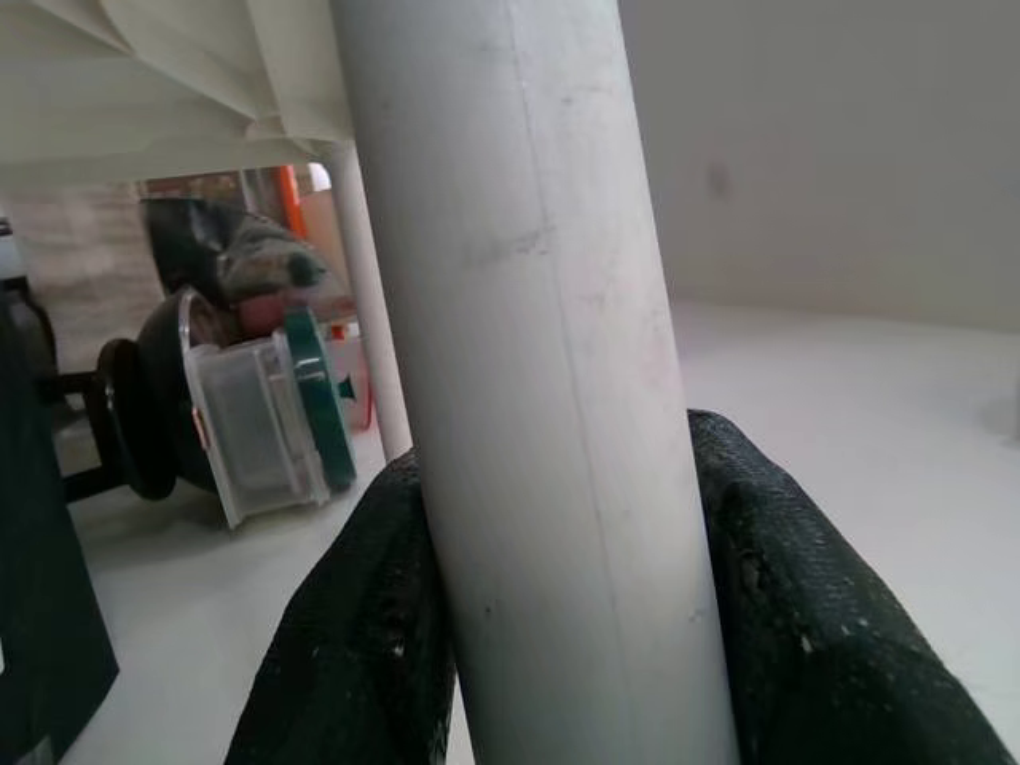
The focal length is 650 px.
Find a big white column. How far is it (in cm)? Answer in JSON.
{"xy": [494, 104], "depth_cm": 5.9}
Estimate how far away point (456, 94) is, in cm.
5.9
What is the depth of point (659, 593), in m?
0.064
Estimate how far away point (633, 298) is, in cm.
6.4
